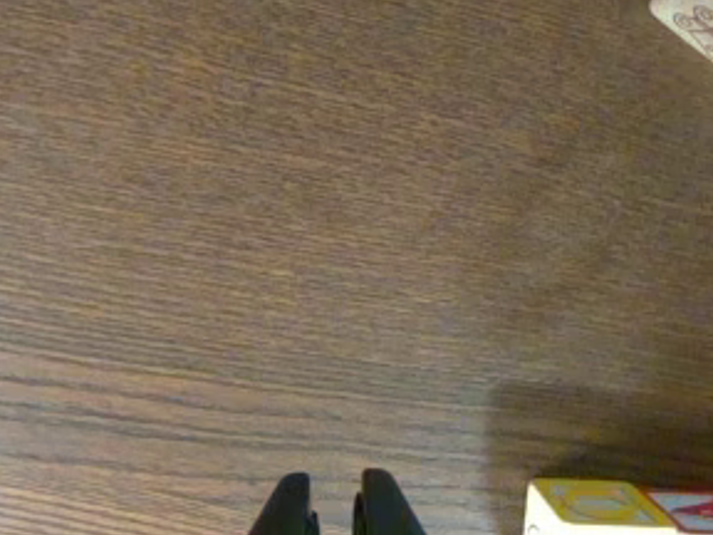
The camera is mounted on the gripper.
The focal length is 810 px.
1. Guess how far point (x=412, y=55) is from the lens. Round it.
I'd estimate 22 cm.
2. Please compute the straight-line distance between point (x=597, y=179) and point (x=696, y=449). Round it.
~8 cm
3. How far away from the viewer does point (x=550, y=320) sit? Round it.
The depth is 23 cm.
4. Estimate how far from the lens point (x=125, y=291) is. Round it.
Around 22 cm.
